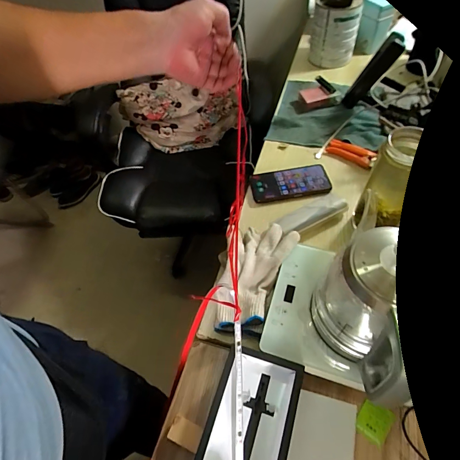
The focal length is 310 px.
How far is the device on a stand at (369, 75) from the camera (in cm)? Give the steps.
Edges: (402, 35), (347, 108)
Actual span across the line of sight ≈ 21.5 cm
Span in the image = √((402 − 347)² + (108 − 35)²) = 91 px
Depth = focal length × actual span / span in the image = 310 × 21.5 / 91 = 73.2 cm
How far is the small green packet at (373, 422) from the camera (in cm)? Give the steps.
Edges: (389, 409), (373, 443)
Actual span across the line of sight ≈ 5.1 cm
Span in the image = √((389 − 373)² + (443 − 409)²) = 38 px
Depth = focal length × actual span / span in the image = 310 × 5.1 / 38 = 41.6 cm
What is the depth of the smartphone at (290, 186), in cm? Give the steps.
Edges: (251, 190), (328, 178)
Actual span across the line of sight ≈ 16.6 cm
Span in the image = √((328 − 251)² + (190 − 178)²) = 78 px
Depth = focal length × actual span / span in the image = 310 × 16.6 / 78 = 66.0 cm
